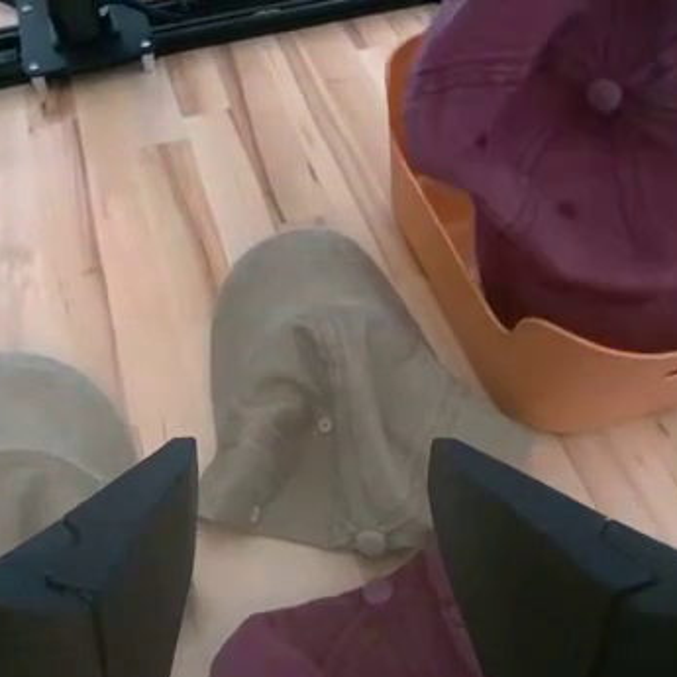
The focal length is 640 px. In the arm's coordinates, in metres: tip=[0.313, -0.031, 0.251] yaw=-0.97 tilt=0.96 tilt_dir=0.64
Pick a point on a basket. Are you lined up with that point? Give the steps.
Basket: pixel (579, 364)
Where the gripper would land if lowered vertically: (312, 672)
Error right in the image ≈ 0.136 m
Error up in the image ≈ 0.125 m
Image right, in the arm's axes = (cos(yaw), sin(yaw)) = (cos(-0.97), sin(-0.97)) = (0.565, -0.825)
Image up, in the arm's axes = (-sin(yaw), cos(yaw)) = (0.825, 0.565)
Move = error right × image right + error up × image up = 0.136 × (0.565, -0.825) + 0.125 × (0.825, 0.565) = (0.180, -0.042) m
New position = tip + move = (0.313, -0.031) + (0.180, -0.042) = (0.493, -0.073) m
Length of the move = √(0.180² + (-0.042)²) = 0.185 m
Lined up (within 0.02 m)? 0.185 ≥ 0.02, so no
